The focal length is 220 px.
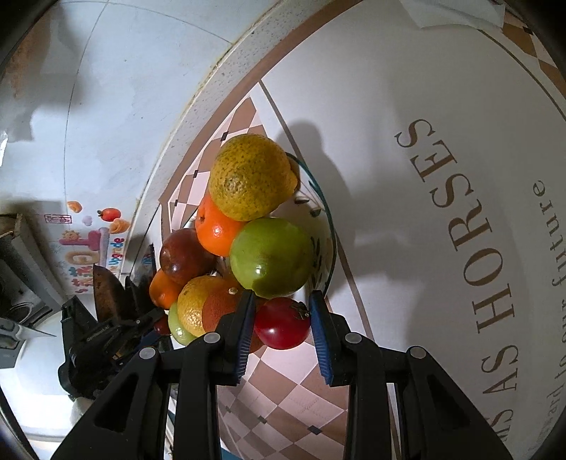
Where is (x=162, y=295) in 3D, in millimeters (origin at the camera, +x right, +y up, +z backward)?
(-148, -68, -236)

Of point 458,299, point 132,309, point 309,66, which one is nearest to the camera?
point 458,299

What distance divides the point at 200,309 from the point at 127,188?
1.163ft

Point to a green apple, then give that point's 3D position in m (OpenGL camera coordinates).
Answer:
(272, 257), at (-0.005, -0.009, -0.121)

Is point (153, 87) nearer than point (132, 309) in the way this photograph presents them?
Yes

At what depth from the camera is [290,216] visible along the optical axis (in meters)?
0.17

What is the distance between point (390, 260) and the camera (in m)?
0.13

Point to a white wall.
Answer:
[106, 106]

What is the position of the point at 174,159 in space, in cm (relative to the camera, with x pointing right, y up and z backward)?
(-19.1, 14.3, -33.7)

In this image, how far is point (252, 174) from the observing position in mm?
117

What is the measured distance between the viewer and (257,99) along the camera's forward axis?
21.8 cm

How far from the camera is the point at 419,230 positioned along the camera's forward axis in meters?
0.11

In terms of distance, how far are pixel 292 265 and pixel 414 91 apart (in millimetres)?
151

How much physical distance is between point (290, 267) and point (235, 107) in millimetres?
238

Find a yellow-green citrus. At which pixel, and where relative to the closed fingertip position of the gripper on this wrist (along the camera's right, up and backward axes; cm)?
(251, 177), offset (-1.8, 7.1, 1.2)

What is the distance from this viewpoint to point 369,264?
136 millimetres

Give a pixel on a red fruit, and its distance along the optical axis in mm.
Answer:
(282, 324), 110 mm

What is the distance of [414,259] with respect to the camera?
0.381 ft

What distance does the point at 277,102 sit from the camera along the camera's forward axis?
196 mm

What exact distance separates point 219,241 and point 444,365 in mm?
190

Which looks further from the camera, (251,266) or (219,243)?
(219,243)
